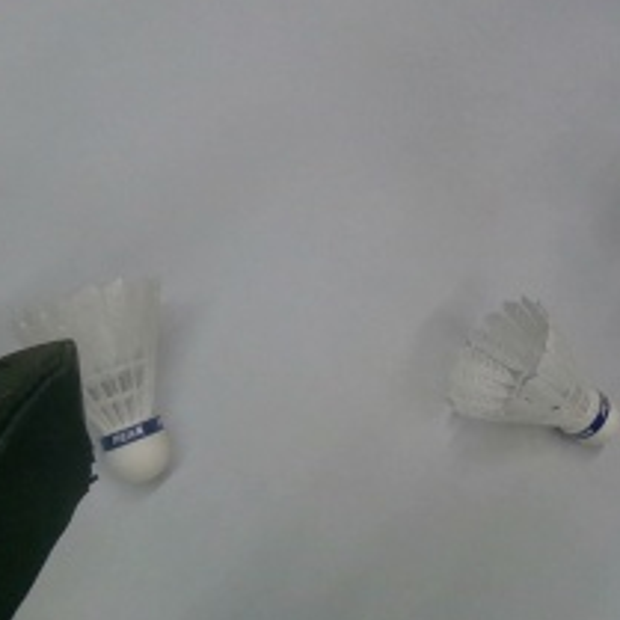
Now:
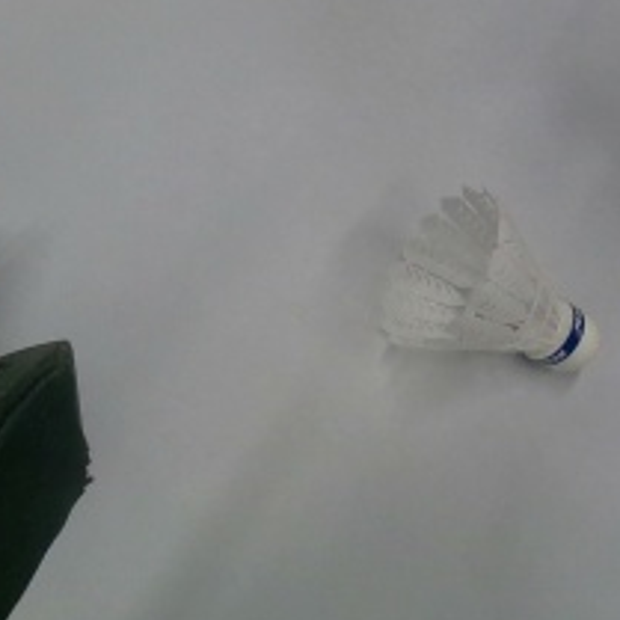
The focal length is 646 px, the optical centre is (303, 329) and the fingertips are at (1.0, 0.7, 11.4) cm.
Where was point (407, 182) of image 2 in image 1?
[475, 284]
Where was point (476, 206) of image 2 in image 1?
[530, 310]
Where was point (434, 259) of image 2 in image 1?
[493, 346]
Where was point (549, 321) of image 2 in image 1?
[581, 405]
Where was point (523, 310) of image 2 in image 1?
[561, 396]
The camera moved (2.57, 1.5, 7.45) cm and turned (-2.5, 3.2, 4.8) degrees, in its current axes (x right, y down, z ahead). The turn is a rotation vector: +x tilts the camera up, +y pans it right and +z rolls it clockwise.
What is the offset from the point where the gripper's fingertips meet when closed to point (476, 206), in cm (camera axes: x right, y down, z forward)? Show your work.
Match in image 1: (530, 310)
Lens distortion: small
Without the rotation = (530, 310) rotated by (2.5, -3.2, -4.8) degrees = (487, 265)
Parallax in y = 265 - 206 = 59 px
Pixels from centre = 265 - 329 = -64 px
Depth = (focal length * move down - pixels from centre * move ahead) / parallax = (646 * 1.5 - (-64) * 7.45) / 59 = (969 - (-476.8)) / 59 = 1445.8 / 59 = 24.5 cm
Right of the camera = (x - centre x) * depth / focal length = (476 - 303) * 24.5 / 646 = 6.6 cm
Down from the camera = (y - centre y) * depth / focal length = (206 - 329) * 24.5 / 646 = -4.7 cm
Offset = (right, down, depth) - fingertips = (6.6, -4.7, 24.5) - (1.0, 0.7, 11.4) = (5.6, -5.4, 13.1) cm
Between the fingers? no
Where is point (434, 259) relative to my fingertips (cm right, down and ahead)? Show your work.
Match in image 1: (493, 346)
Lens distortion: small
Without the rotation = (493, 346) rotated by (2.5, -3.2, -4.8) degrees = (454, 304)
Parallax in y = 304 - 259 = 45 px
Pixels from centre = 304 - 329 = -25 px
Depth = (focal length * move down - pixels from centre * move ahead) / parallax = (646 * 1.5 - (-25) * 7.45) / 45 = (969 - (-186.25)) / 45 = 1155.25 / 45 = 25.7 cm
Right of the camera = (x - centre x) * depth / focal length = (434 - 303) * 25.7 / 646 = 5.2 cm
Down from the camera = (y - centre y) * depth / focal length = (259 - 329) * 25.7 / 646 = -2.8 cm
Offset = (right, down, depth) - fingertips = (5.2, -2.8, 25.7) - (1.0, 0.7, 11.4) = (4.2, -3.5, 14.3) cm
Between the fingers? no
